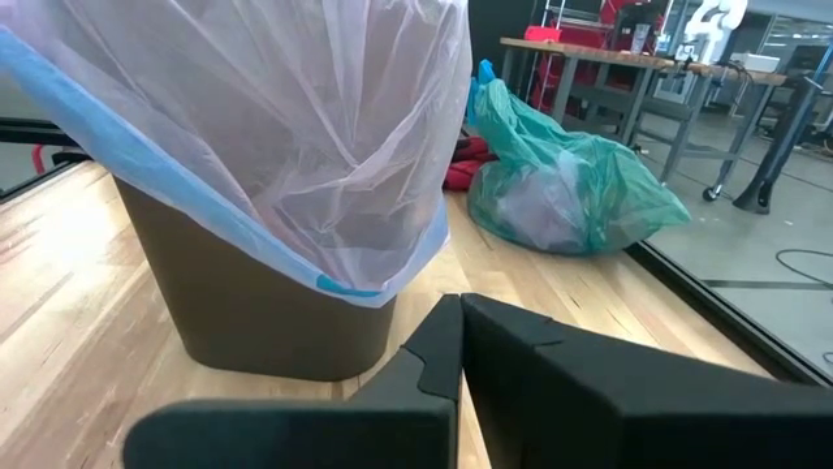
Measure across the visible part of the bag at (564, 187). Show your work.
Actual size ≈ 15.1 cm
Edges: (533, 246), (591, 136)
Apparent size = √((591 − 533)² + (246 − 136)²) = 124 px
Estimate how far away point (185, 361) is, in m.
0.290
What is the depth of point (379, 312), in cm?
26.8
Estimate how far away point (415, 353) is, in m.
0.073
